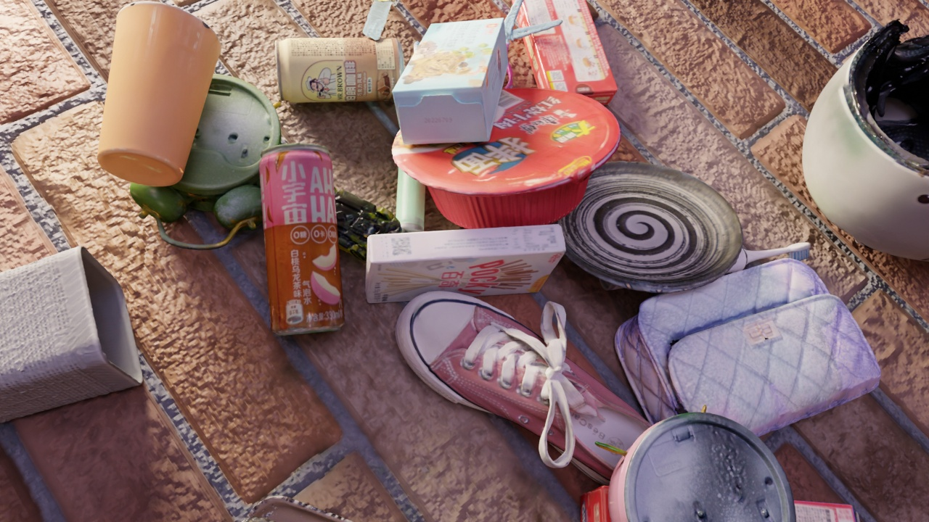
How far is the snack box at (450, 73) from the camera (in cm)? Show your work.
Edges: (450, 21), (450, 143)
Physical size parallel to the image plane ≈ 10.9 cm
Apparent size = 143 − 21 = 122 px
Focal length ≈ 670 px
Distance from the camera = focal length × physical size ÷ apparent size = 670 × 10.9 ÷ 122 = 59.9 cm
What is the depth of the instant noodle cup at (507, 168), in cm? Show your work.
Edges: (431, 197), (618, 122)
Physical size parallel to the image plane ≈ 17.5 cm
Apparent size = √((618 − 431)² + (197 − 122)²) = 201 px
Distance from the camera = focal length × physical size ÷ apparent size = 670 × 17.5 ÷ 201 = 58.3 cm
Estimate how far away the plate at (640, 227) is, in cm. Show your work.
Edges: (562, 227), (741, 227)
Physical size parallel to the image plane ≈ 16.4 cm
Apparent size = 741 − 562 = 179 px
Distance from the camera = focal length × physical size ÷ apparent size = 670 × 16.4 ÷ 179 = 61.4 cm
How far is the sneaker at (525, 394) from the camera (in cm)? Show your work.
Edges: (418, 295), (635, 439)
Physical size parallel to the image plane ≈ 20.4 cm
Apparent size = √((635 − 418)² + (439 − 295)²) = 260 px
Distance from the camera = focal length × physical size ÷ apparent size = 670 × 20.4 ÷ 260 = 52.6 cm
